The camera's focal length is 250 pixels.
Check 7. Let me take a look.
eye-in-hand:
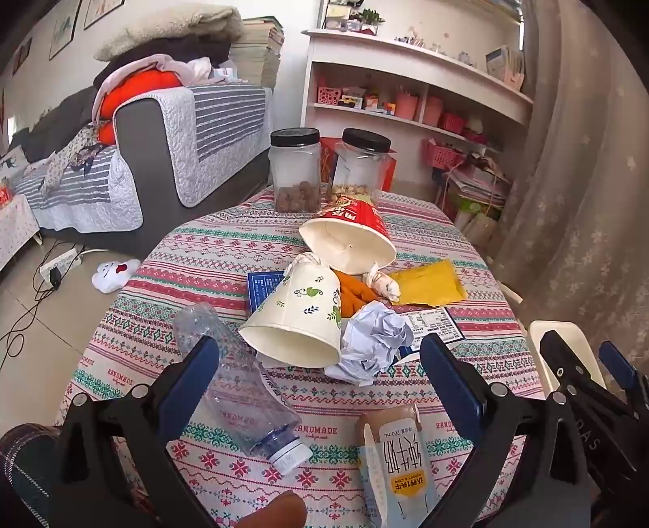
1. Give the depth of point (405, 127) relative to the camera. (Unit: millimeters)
It's 1104 millimetres away.
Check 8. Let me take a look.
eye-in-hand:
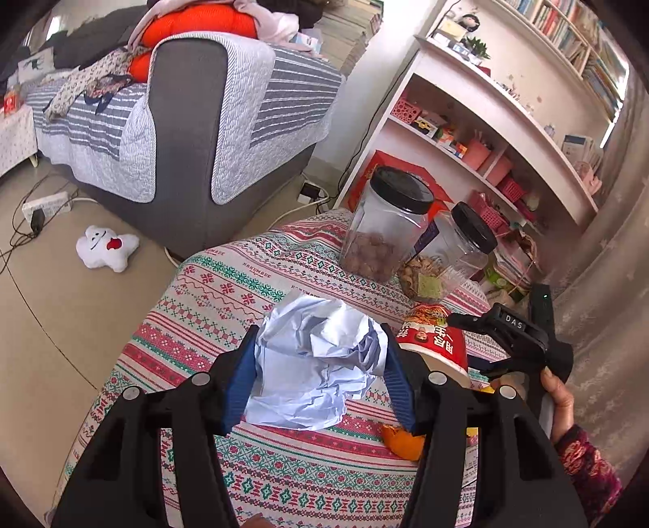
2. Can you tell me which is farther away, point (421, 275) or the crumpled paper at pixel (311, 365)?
It's point (421, 275).
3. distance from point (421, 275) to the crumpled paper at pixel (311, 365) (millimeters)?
Best guess: 339 millimetres.
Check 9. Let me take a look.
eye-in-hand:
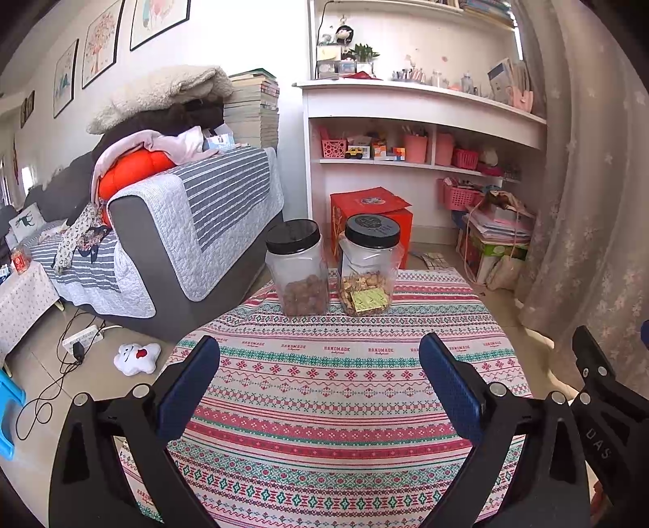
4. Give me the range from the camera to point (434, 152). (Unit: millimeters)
Roughly 895 millimetres.
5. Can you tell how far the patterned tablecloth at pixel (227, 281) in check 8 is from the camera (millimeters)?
The patterned tablecloth at pixel (227, 281) in check 8 sits about 291 millimetres away.
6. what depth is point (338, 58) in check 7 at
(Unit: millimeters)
It's 623 millimetres away.
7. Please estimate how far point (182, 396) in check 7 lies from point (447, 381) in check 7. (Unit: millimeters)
Looks like 99 millimetres.
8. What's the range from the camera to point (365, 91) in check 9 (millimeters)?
It's about 618 millimetres away.
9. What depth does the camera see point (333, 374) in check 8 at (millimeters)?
108 millimetres from the camera.
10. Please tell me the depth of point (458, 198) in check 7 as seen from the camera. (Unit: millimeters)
936 millimetres from the camera.
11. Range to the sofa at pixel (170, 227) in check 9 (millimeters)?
Roughly 464 millimetres from the viewpoint.
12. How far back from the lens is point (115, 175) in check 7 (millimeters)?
The depth is 455 millimetres.
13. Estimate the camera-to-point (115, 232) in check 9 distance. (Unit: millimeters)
The camera is 477 millimetres from point (115, 232) in check 9.
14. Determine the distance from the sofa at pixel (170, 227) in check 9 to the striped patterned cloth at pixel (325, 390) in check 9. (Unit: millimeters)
Estimated: 440 millimetres.
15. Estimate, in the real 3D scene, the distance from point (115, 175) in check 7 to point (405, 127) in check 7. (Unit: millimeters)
Looks like 1279 millimetres.
